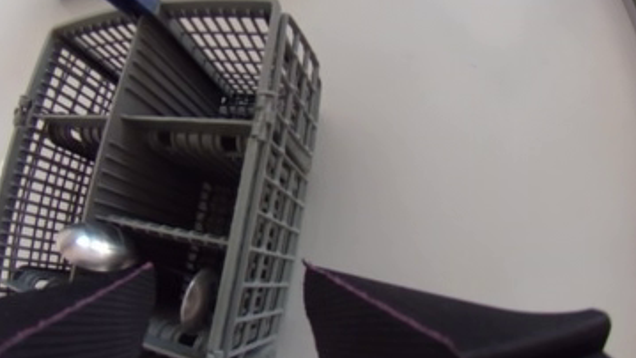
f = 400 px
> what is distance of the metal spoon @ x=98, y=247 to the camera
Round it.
15 cm.
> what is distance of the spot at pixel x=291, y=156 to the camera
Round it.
20 cm.
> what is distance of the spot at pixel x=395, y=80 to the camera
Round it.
28 cm.
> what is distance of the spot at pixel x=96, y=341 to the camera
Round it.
6 cm.
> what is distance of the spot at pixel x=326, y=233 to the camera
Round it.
26 cm.
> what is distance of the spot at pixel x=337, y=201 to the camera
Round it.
26 cm.
